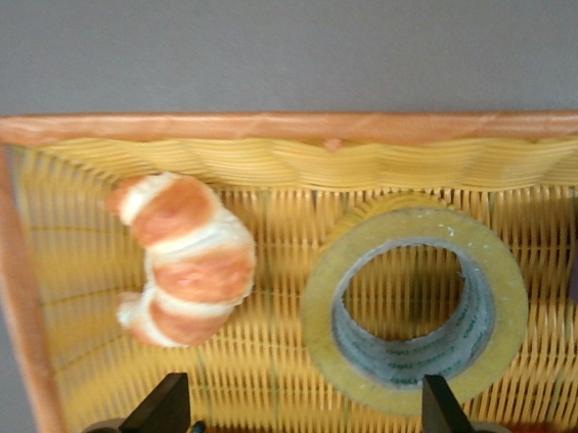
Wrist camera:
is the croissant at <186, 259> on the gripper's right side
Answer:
no
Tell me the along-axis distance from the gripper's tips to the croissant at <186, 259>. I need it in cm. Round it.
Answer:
3
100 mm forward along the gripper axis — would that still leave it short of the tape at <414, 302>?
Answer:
no
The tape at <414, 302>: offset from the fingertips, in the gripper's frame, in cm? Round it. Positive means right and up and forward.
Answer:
+6, +2, +8
